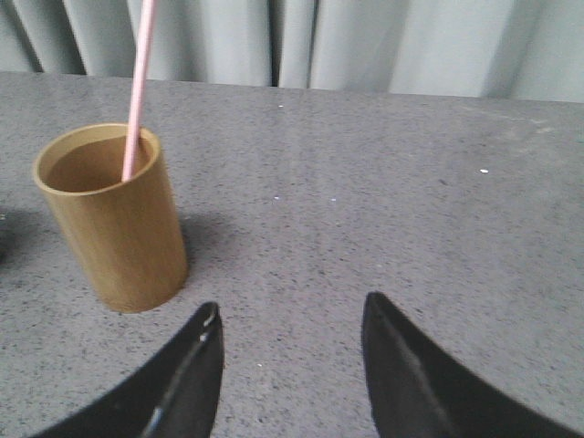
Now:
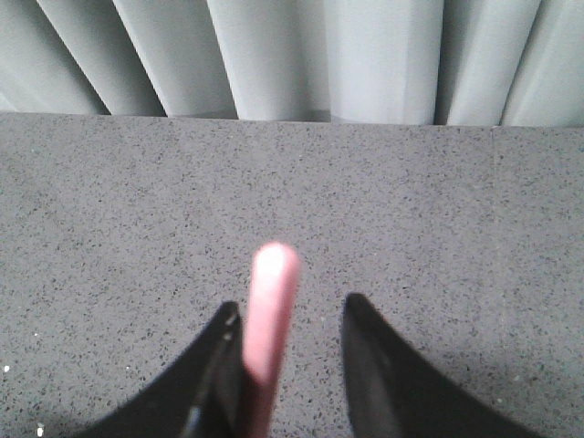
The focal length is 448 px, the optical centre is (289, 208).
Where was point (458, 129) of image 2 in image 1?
[284, 85]
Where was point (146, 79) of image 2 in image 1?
[74, 49]
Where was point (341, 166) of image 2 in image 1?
[211, 100]
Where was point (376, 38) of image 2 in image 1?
[231, 21]
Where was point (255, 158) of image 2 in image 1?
[153, 95]
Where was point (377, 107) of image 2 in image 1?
[235, 70]
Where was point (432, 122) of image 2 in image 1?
[270, 84]
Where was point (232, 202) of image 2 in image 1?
hidden
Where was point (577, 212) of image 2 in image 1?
[339, 120]
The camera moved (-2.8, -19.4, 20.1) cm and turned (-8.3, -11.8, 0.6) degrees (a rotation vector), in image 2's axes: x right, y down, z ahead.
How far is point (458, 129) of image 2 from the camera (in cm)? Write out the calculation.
Same point in image 1: (284, 85)
Lens distortion: small
Without the rotation = (284, 85) rotated by (8.3, 11.8, -0.6) degrees = (378, 8)
Parallax in y = 8 − 129 = -121 px
Pixels from centre = 8 − 208 = -200 px
Depth = (focal length × move down − pixels from centre × move ahead) / parallax = (448 × (-19.4) − (-200) × 20.1) / (-121) = (-8691.2 − (-4020)) / (-121) = -4671.2 / (-121) = 38.6 cm
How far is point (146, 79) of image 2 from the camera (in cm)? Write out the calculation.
Same point in image 1: (74, 49)
Lens distortion: small
Without the rotation = (74, 49) rotated by (8.3, 11.8, -0.6) degrees = (167, -11)
Parallax in y = -11 − 79 = -90 px
Pixels from centre = -11 − 208 = -219 px
Depth = (focal length × move down − pixels from centre × move ahead) / parallax = (448 × (-19.4) − (-219) × 20.1) / (-90) = (-8691.2 − (-4401.9)) / (-90) = -4289.3 / (-90) = 47.7 cm
